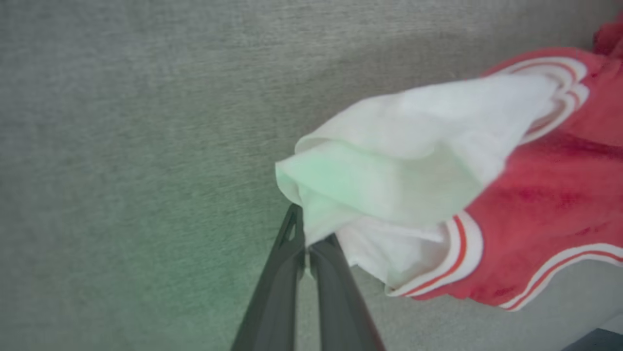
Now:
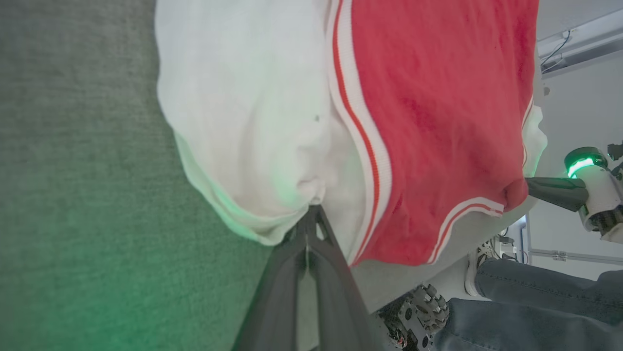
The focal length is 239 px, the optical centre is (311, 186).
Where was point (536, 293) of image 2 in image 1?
out of view
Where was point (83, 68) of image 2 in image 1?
out of view
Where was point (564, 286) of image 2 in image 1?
out of view
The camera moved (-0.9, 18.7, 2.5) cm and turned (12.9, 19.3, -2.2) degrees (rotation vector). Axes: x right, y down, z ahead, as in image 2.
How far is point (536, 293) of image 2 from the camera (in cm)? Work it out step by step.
Match in image 1: out of view, so can't triangulate
Depth by eye ≈ 68.7 cm
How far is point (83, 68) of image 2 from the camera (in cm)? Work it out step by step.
Match in image 1: out of view, so can't triangulate
Depth by eye ≈ 6.3 cm
